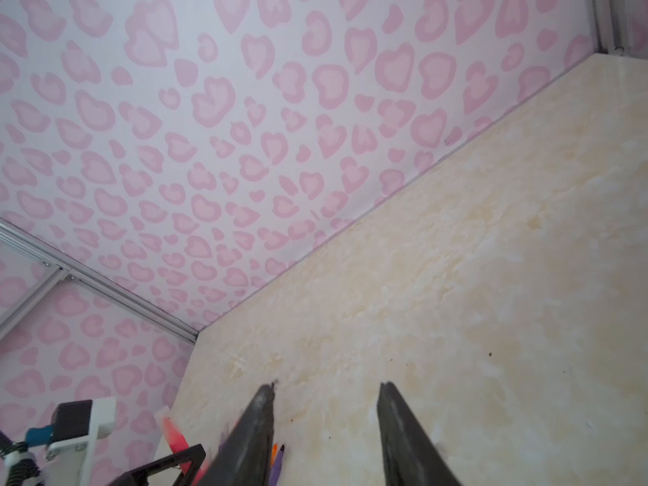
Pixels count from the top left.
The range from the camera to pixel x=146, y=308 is 82.9 centimetres.
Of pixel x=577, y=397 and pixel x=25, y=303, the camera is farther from pixel x=25, y=303.
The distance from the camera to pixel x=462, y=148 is 53.9 centimetres.
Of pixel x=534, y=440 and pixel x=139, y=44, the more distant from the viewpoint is pixel x=139, y=44.
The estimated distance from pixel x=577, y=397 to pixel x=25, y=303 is 98.3 centimetres.
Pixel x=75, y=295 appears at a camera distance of 72.9 centimetres.
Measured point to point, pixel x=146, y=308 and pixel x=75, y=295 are 17.0 centimetres apart.
